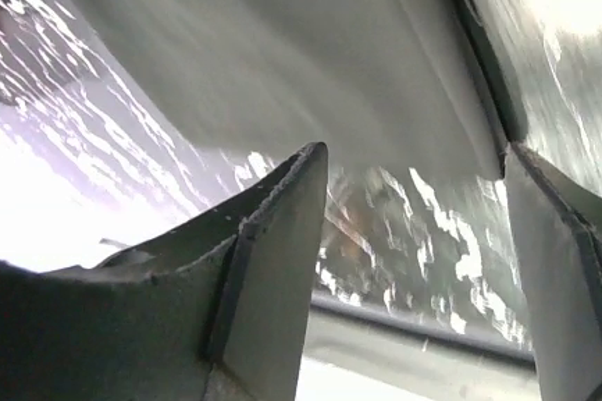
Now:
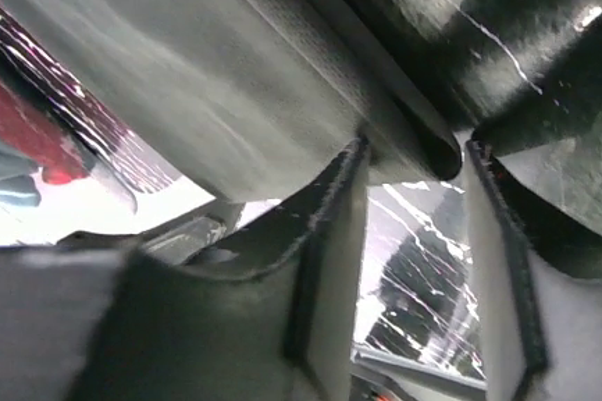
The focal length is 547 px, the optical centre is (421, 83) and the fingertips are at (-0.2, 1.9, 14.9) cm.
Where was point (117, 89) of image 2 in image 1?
[130, 35]
